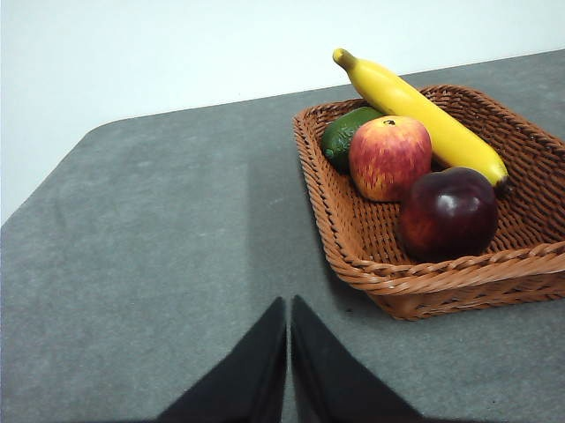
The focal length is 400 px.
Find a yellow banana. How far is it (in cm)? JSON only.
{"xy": [424, 115], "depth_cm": 37.3}
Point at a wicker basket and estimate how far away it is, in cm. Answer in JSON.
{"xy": [415, 282], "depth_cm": 20.7}
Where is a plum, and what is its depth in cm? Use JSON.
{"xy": [448, 214], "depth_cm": 25.1}
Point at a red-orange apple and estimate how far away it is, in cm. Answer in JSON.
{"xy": [388, 158], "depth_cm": 31.9}
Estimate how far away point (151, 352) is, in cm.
26.6
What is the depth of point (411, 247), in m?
0.279
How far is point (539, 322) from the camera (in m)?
0.247
